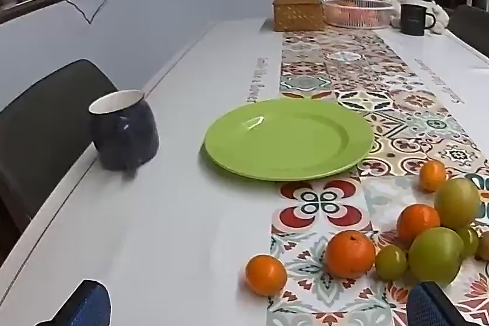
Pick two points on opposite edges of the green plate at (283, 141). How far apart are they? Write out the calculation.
Actual size ≈ 21.7 cm
Edge pixels: (204, 140), (373, 140)
Size in pixels = 373 - 204 = 169 px
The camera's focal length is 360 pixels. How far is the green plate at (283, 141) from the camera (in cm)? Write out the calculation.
Distance = focal length · actual size / size in pixels = 360 · 21.7 / 169 = 46.2 cm
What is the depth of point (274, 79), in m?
0.698
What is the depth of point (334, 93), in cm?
61.7
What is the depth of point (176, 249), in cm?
33.5
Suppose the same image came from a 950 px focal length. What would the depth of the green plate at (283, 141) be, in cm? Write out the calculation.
Distance = focal length · actual size / size in pixels = 950 · 21.7 / 169 = 122.0 cm
